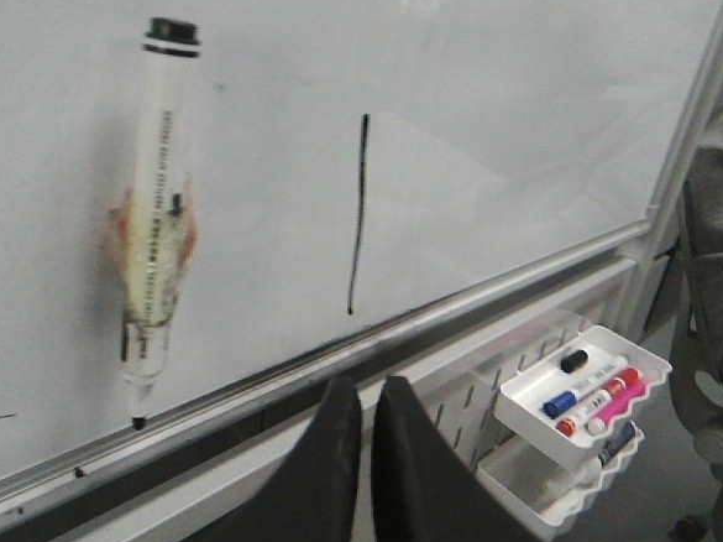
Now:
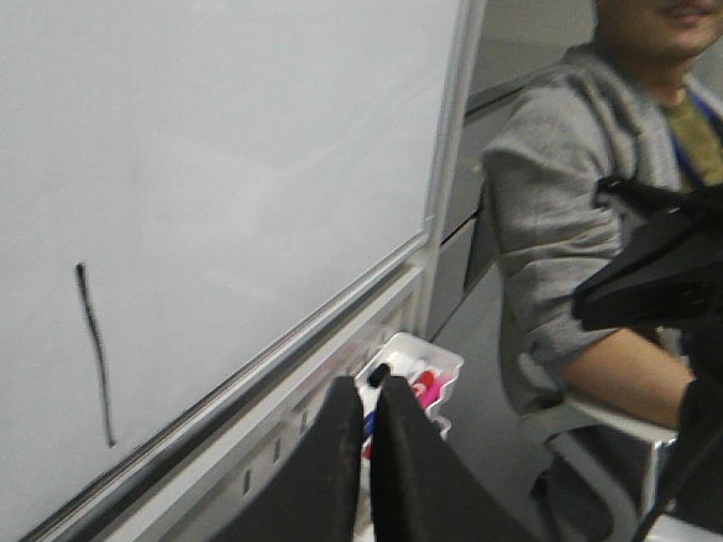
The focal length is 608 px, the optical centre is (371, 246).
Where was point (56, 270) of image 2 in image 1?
[348, 112]
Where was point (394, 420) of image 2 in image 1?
on the gripper
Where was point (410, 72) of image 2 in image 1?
[675, 27]
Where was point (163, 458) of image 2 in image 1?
[386, 348]
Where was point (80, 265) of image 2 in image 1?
[367, 116]
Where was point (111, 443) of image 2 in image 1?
[349, 311]
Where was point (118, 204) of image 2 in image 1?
[406, 66]
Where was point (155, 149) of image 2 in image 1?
[446, 20]
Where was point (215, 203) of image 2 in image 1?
[479, 100]
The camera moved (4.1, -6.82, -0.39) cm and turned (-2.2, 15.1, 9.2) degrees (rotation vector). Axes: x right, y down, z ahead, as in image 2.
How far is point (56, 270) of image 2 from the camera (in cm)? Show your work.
Same point in image 1: (348, 112)
Lens distortion: small
Corrected for the turn = (348, 112) rotated by (2.2, -15.1, -9.2) degrees = (157, 99)
Shift in y = 99 - 270 = -171 px
Pixels from centre = 99 - 246 = -147 px
Depth = (focal length * move down - pixels from centre * move ahead) / shift = (608 * (-6.82) - (-147) * (-0.39)) / (-171) = (-4146.56 - 57.33) / (-171) = -4203.89 / (-171) = 24.6 cm
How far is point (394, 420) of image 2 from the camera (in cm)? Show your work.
Same point in image 1: it moves with the camera, so can't triangulate
Depth ≈ 9.4 cm
